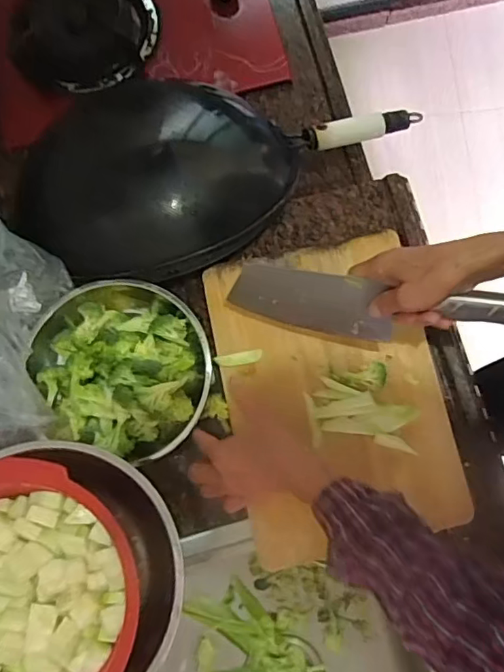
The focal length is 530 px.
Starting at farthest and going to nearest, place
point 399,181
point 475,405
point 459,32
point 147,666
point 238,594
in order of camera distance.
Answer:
1. point 459,32
2. point 238,594
3. point 399,181
4. point 475,405
5. point 147,666

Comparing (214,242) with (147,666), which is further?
(214,242)

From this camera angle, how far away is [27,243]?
1.822 feet

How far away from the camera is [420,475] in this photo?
1.700 ft

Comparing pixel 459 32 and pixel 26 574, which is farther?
pixel 459 32

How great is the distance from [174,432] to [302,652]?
377mm

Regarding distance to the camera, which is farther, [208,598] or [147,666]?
[208,598]

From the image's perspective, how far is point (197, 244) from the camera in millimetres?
558

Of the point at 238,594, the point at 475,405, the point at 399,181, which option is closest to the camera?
the point at 475,405

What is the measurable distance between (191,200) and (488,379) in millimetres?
368

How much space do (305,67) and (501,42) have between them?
37.35 inches

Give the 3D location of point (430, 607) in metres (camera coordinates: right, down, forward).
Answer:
(0.121, 0.182, 0.345)

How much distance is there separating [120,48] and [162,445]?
555mm

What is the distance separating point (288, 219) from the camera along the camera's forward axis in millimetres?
599

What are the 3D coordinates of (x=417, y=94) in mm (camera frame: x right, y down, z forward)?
(477, -692, 1465)

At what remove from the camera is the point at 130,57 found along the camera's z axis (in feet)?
2.513

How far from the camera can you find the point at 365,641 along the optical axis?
0.688 meters

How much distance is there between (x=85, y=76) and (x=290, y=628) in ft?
2.654

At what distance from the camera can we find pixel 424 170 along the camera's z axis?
4.628 feet

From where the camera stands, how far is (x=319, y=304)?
51.0 centimetres

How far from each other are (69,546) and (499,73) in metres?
1.576

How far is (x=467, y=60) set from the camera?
1413 millimetres

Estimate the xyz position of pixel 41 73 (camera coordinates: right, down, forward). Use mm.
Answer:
(-286, -364, 769)
